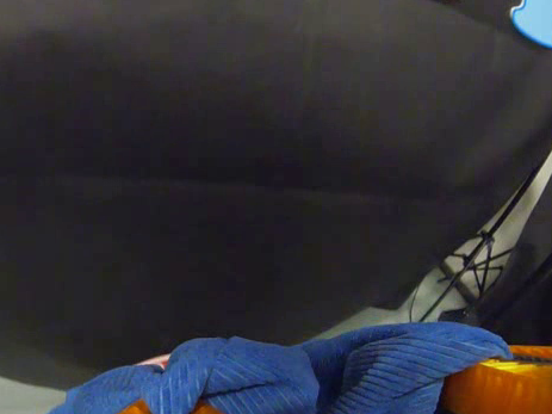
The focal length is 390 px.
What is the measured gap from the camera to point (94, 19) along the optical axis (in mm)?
322

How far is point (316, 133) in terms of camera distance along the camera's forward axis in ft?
1.608

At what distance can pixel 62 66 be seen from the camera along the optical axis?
0.338 meters

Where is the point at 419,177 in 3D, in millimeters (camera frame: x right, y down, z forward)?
(230, -56, 576)

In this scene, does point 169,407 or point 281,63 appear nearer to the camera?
point 169,407

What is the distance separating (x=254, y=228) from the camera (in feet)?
1.851

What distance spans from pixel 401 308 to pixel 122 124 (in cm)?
123.8

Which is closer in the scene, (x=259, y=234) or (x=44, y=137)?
(x=44, y=137)

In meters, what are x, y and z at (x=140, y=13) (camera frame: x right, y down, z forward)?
(-0.124, -0.235, 0.335)

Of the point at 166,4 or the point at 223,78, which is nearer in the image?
the point at 166,4

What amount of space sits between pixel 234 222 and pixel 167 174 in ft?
0.441

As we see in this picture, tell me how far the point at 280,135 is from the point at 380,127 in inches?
5.95

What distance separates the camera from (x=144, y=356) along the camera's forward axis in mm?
737

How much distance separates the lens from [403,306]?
1.331 m

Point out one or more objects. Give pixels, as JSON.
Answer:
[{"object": "blue ribbed garment", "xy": [314, 384]}]

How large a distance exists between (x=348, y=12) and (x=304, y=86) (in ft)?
0.404

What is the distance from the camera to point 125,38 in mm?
346

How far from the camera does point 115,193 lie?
1.466 ft
